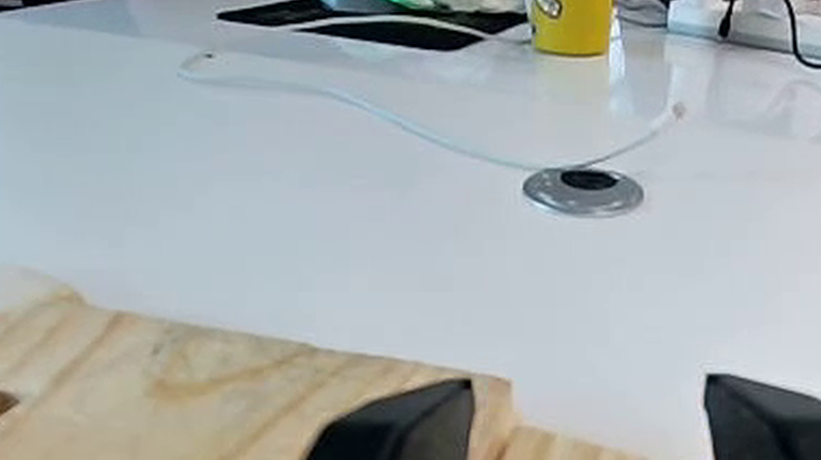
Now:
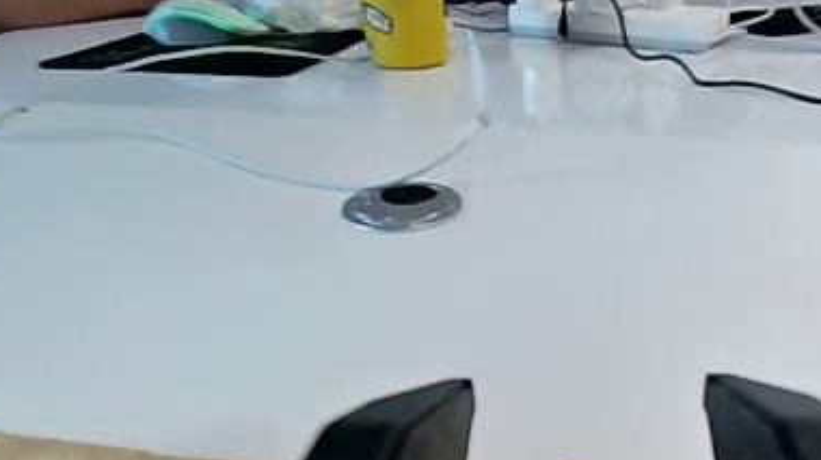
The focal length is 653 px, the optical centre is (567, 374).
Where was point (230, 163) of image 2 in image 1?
[408, 129]
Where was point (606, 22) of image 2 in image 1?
[775, 26]
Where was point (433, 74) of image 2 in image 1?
[590, 62]
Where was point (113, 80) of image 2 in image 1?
[281, 38]
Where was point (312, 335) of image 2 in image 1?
[507, 310]
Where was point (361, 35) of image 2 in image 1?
[523, 18]
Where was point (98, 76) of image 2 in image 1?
[269, 32]
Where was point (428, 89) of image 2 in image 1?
[593, 77]
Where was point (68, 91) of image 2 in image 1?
[246, 43]
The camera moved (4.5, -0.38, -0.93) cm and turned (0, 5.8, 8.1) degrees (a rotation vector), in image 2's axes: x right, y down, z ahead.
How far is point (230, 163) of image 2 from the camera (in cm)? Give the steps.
Match in image 1: (408, 129)
Lens distortion: small
Without the rotation = (408, 129) rotated by (0, -5.8, -8.1) degrees = (302, 151)
Shift in x = 302 − 230 = 72 px
Pixels from centre = 302 − 567 = -265 px
Depth = (focal length × move right − pixels from centre × move ahead) / shift = (653 × 4.5 − (-265) × (-0.93)) / 72 = (2938.5 − 246.45) / 72 = 2692.05 / 72 = 37.4 cm
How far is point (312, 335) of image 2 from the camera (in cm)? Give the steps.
Match in image 1: (507, 310)
Lens distortion: small
Without the rotation = (507, 310) rotated by (0, -5.8, -8.1) degrees = (431, 323)
Shift in x = 431 − 312 = 119 px
Pixels from centre = 431 − 567 = -136 px
Depth = (focal length × move right − pixels from centre × move ahead) / shift = (653 × 4.5 − (-136) × (-0.93)) / 119 = (2938.5 − 126.48) / 119 = 2812.02 / 119 = 23.6 cm
